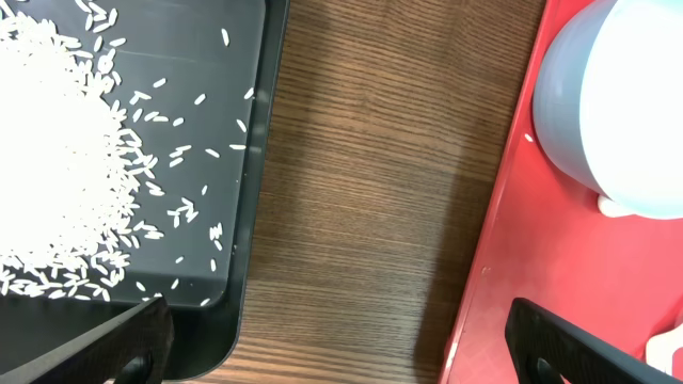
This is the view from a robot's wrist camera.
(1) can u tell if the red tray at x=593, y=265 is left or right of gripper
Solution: right
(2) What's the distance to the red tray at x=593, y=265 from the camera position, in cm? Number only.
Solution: 22.6
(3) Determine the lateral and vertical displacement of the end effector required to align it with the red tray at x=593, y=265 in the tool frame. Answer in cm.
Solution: right: 16.6, down: 7.0
